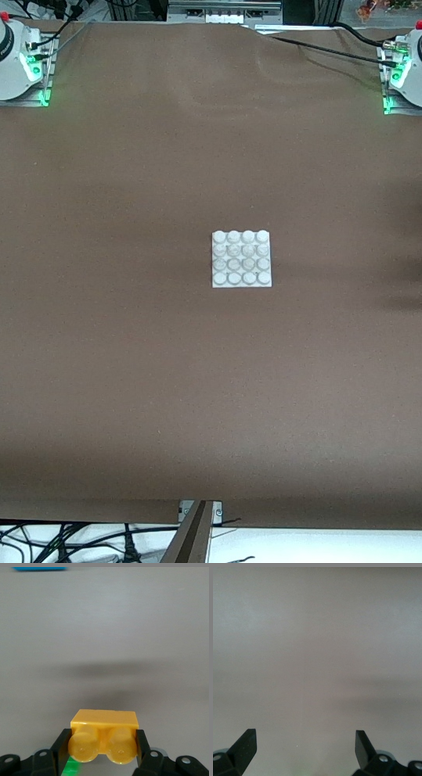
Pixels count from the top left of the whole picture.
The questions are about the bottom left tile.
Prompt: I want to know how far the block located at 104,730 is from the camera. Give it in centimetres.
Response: 15 centimetres

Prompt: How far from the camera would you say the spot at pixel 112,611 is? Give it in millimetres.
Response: 332 millimetres

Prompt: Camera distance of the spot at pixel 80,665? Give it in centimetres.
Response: 36 centimetres

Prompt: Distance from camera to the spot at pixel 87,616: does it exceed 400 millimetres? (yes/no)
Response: No

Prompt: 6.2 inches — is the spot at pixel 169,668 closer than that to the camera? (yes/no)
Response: No

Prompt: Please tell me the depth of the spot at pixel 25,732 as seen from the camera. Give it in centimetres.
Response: 39 centimetres

